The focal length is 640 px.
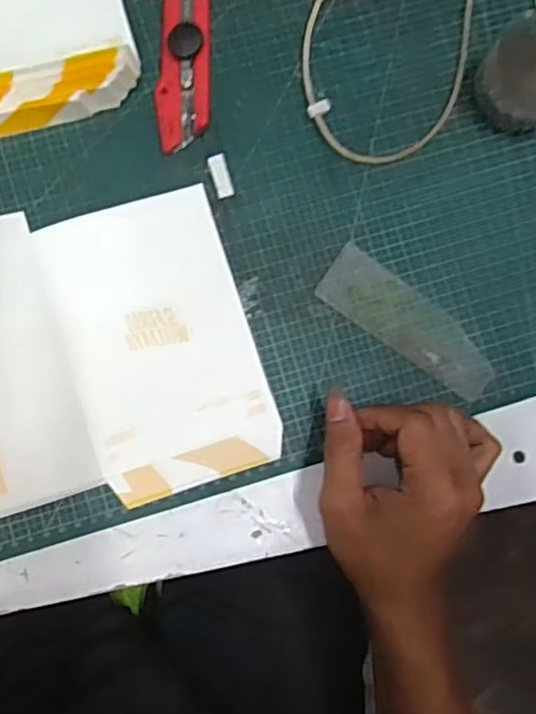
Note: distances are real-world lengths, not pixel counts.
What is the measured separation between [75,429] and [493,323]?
277 millimetres

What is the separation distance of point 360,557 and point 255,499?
0.07 meters

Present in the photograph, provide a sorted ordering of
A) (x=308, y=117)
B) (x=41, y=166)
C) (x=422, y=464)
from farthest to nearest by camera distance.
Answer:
1. (x=308, y=117)
2. (x=41, y=166)
3. (x=422, y=464)

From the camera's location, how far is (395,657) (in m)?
0.38

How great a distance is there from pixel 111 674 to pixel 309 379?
29.2cm

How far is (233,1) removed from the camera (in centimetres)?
43.7

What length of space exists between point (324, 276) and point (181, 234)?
95mm

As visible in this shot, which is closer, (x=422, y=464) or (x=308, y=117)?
(x=422, y=464)

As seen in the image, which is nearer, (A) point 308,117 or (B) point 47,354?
(B) point 47,354

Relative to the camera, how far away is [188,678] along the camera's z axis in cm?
49.1

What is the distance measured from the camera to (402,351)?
0.43m

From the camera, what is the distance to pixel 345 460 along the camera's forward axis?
379 mm

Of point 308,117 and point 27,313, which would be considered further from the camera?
point 308,117

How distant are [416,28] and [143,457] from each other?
33.6cm

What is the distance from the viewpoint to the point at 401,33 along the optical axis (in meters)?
0.46

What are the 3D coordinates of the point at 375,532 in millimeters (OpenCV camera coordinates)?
(56, 99, 366)

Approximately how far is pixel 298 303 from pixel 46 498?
7.86 inches

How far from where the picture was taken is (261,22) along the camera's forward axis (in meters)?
0.44

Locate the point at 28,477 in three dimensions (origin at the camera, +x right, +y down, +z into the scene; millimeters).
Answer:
(-147, 74, 367)

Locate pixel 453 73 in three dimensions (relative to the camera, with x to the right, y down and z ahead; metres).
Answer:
(0.115, -0.184, 0.465)

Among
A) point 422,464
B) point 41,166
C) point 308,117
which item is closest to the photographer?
point 422,464

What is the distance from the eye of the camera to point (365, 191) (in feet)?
1.45

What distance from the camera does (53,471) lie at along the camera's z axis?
1.219ft
